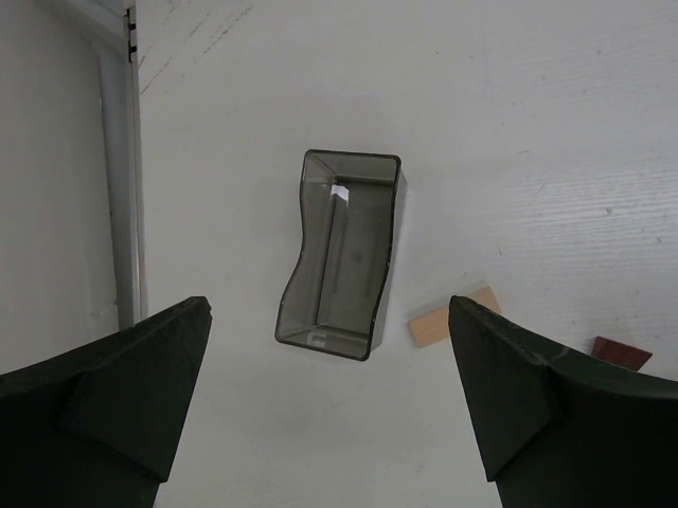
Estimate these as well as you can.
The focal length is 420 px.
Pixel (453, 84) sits 0.371 m from the camera.
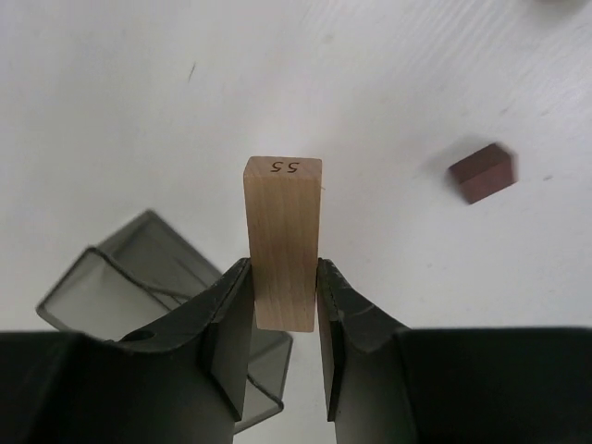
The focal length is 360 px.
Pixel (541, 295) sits 0.241 m from the camera.
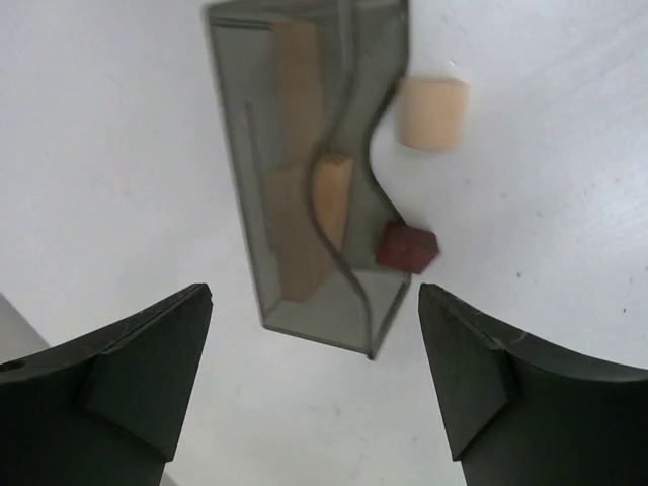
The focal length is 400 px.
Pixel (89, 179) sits 0.307 m from the camera.
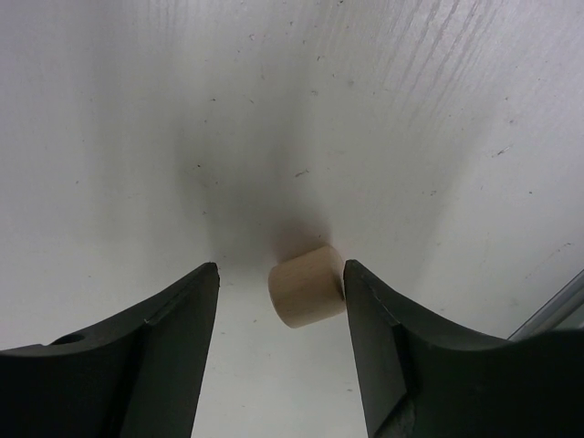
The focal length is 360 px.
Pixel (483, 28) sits 0.111 m from the camera.
